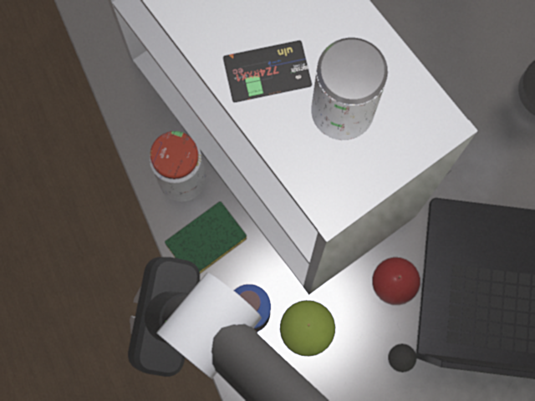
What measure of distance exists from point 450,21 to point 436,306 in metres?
0.44

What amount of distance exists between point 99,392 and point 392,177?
4.838ft

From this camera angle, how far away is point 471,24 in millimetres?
1477

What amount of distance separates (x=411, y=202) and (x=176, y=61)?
13.64 inches

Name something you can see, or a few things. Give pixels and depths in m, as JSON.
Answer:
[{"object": "sponge", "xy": [207, 237], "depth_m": 1.376}, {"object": "can", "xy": [348, 88], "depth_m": 0.882}]

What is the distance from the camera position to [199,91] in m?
1.22

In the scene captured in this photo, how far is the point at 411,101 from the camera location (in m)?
1.01

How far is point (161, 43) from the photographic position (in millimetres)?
1237

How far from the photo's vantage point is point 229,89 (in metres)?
1.01

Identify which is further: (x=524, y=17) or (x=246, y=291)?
(x=524, y=17)

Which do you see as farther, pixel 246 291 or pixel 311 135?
pixel 246 291

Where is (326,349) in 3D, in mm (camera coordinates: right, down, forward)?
(81, 204, 1323)

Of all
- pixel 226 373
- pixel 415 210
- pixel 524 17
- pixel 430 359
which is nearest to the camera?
pixel 226 373

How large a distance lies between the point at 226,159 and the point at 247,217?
0.298 feet

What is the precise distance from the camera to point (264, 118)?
100.3 cm

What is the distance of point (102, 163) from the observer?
94.82 inches

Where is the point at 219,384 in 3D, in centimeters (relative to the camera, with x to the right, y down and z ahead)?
(-6.7, 25.8, 135.3)

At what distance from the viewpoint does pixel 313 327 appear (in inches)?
51.13
